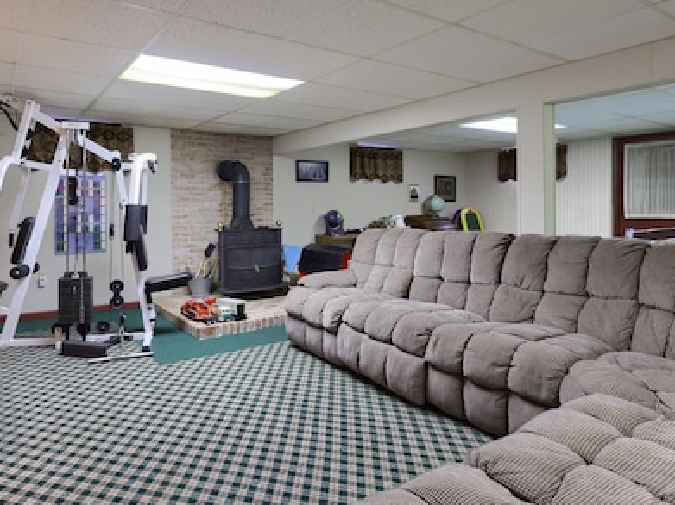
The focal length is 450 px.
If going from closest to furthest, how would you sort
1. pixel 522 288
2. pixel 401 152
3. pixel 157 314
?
pixel 522 288 → pixel 157 314 → pixel 401 152

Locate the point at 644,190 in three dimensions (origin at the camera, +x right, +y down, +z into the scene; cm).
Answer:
(407, -90, 674)

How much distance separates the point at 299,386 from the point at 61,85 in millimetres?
2910

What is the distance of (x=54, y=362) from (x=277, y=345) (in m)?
1.77

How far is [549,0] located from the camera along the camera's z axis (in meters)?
2.24

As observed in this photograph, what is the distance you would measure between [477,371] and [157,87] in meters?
3.00

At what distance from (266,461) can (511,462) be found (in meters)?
1.18

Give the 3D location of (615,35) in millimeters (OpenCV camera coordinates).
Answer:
(1586, -1283, 2784)

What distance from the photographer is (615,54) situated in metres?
3.09

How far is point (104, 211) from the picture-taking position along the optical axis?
489 cm

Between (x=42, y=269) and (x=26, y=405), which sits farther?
(x=42, y=269)

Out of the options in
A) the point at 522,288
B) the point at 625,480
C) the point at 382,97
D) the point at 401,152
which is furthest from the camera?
the point at 401,152

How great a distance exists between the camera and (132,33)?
224 centimetres

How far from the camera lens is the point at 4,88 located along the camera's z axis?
3207 mm

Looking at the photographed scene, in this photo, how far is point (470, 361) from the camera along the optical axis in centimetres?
251

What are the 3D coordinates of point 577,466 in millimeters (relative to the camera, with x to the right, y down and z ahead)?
(660, 595, 1466)

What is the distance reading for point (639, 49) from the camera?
9.84 feet

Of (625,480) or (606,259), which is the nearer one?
(625,480)

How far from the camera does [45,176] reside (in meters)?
4.44

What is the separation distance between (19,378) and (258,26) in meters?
2.85

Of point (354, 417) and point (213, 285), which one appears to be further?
point (213, 285)

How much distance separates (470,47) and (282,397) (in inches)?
97.7

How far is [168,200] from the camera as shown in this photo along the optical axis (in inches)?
210
